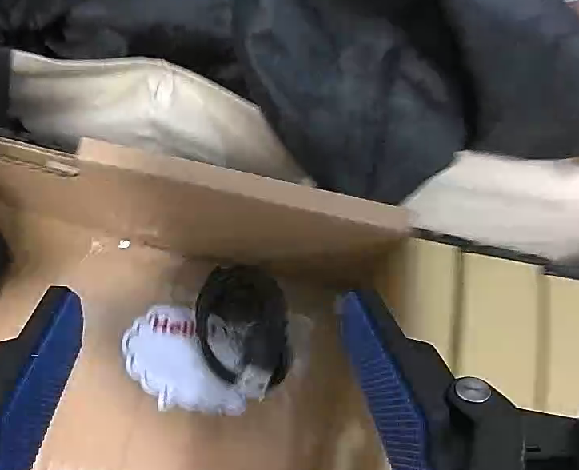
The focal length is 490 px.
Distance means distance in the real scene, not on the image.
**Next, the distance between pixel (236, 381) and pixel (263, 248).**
About 2.3 inches.

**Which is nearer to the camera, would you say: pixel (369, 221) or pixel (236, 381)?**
Pixel (369, 221).

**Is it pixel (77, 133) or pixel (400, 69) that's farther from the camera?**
Pixel (77, 133).

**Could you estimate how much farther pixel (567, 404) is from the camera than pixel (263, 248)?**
About 1.3 inches.

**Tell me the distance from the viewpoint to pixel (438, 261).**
About 9.8 inches.

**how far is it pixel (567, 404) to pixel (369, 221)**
About 7.0 inches.

